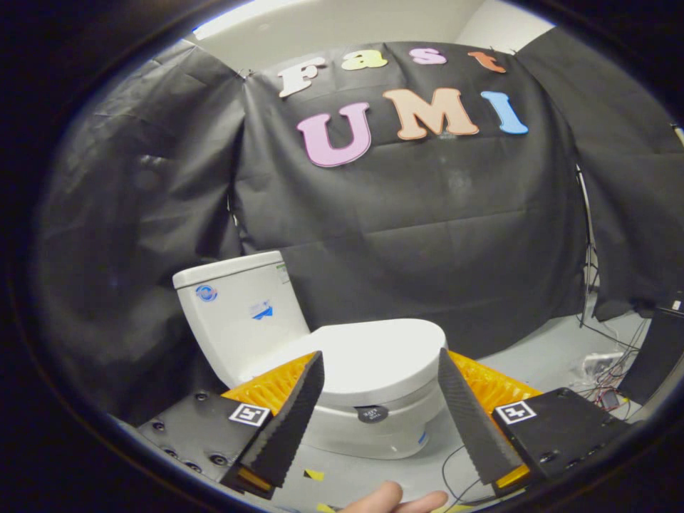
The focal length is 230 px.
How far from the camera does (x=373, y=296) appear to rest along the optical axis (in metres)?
0.830

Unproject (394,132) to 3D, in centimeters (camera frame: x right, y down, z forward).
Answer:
(16.5, -51.8, 72.2)

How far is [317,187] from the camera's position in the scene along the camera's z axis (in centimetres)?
83.7

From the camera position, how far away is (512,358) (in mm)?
657

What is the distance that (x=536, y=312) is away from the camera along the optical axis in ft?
2.248

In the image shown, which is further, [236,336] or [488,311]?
[488,311]

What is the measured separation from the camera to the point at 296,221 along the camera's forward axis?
0.877m

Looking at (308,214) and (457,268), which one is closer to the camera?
(457,268)

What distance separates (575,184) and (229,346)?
4.607ft

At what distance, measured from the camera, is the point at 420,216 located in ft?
2.466

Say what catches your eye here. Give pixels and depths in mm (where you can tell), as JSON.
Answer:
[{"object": "toilet lid", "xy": [373, 360]}, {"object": "white toilet", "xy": [330, 356]}, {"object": "pale grey floor", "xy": [537, 363], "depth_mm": 543}, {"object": "dark round label", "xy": [372, 413]}, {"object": "cistern", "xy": [238, 310], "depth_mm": 537}]

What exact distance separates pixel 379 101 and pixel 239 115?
63.9cm

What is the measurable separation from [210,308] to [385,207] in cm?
64.1

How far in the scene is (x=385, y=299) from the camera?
82.0 cm

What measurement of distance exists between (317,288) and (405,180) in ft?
1.818

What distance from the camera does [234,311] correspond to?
1.730ft

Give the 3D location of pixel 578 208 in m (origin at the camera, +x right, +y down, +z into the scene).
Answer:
(0.977, -0.262, 0.584)

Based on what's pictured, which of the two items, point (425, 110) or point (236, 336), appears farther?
point (425, 110)
